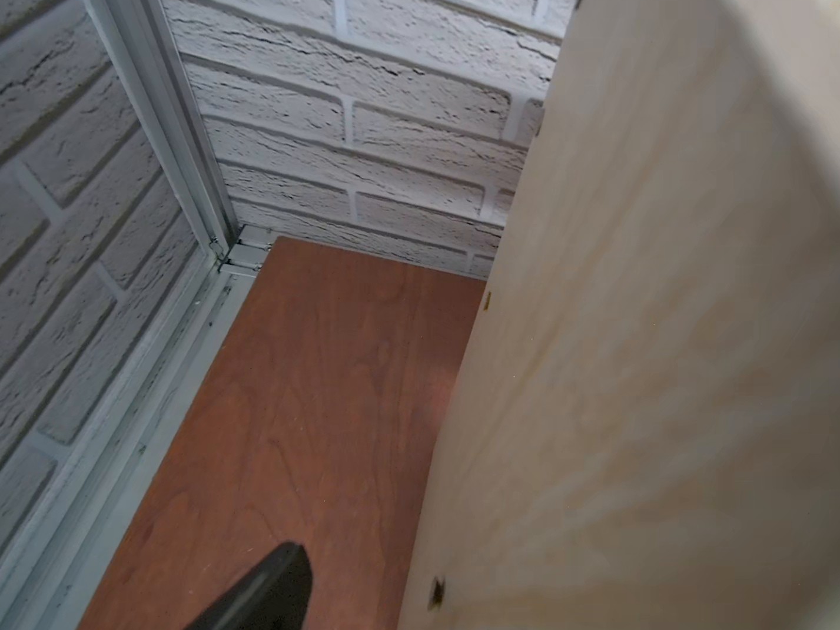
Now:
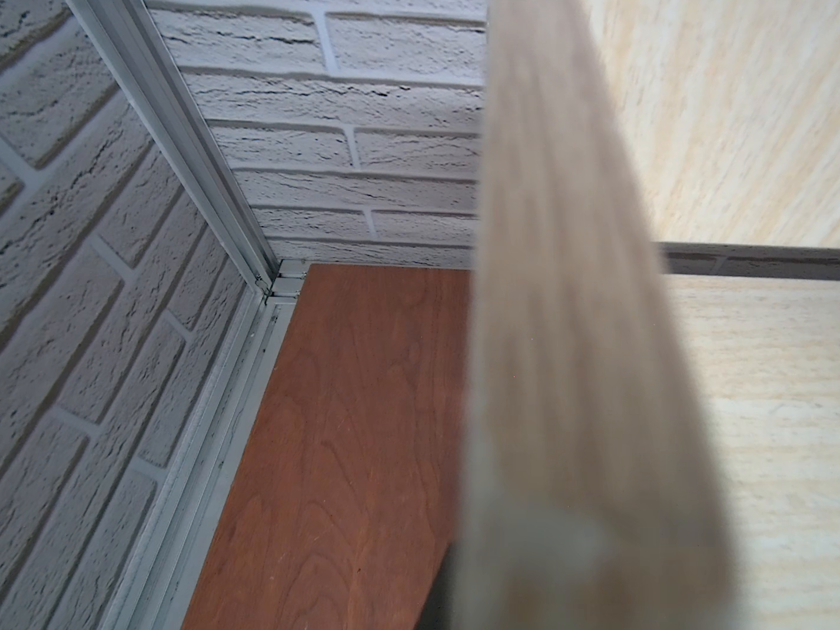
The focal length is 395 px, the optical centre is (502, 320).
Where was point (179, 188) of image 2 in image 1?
[134, 123]
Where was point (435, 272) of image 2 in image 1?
[415, 269]
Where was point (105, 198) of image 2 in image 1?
[39, 119]
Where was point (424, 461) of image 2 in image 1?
[381, 474]
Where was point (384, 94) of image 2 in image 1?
[394, 73]
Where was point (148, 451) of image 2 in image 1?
[50, 424]
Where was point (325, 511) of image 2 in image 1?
[263, 519]
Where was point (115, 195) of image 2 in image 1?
[52, 118]
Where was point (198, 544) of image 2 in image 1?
[101, 541]
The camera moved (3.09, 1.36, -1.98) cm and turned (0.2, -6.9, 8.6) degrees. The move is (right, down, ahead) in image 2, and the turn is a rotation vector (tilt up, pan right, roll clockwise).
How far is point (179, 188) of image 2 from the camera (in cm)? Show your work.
Same point in image 1: (134, 123)
Lens distortion: small, but non-square pixels can throw off triangulation
Depth by eye ~ 39.5 cm
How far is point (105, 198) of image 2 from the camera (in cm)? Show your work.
Same point in image 1: (39, 119)
Lens distortion: small, but non-square pixels can throw off triangulation
Depth by eye ~ 32.1 cm
